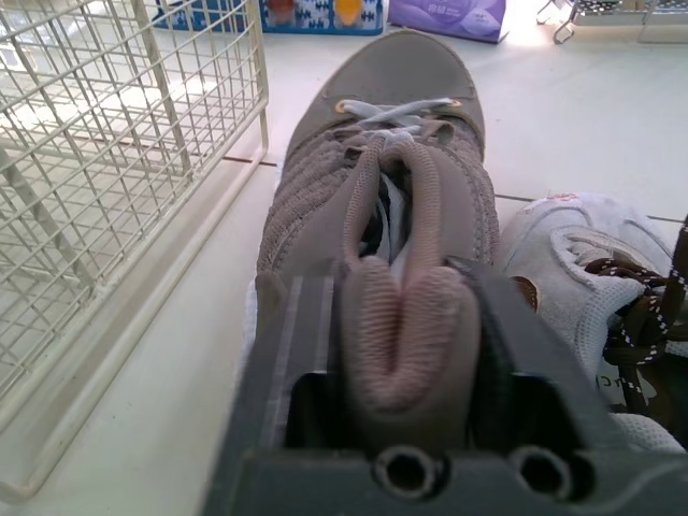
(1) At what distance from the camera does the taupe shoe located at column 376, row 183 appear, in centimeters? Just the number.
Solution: 10.2
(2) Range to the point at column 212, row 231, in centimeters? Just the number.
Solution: 21.2
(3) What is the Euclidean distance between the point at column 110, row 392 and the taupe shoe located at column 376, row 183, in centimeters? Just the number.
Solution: 12.8
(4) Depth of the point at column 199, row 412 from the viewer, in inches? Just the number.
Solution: 5.9
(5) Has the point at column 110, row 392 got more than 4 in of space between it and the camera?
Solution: yes
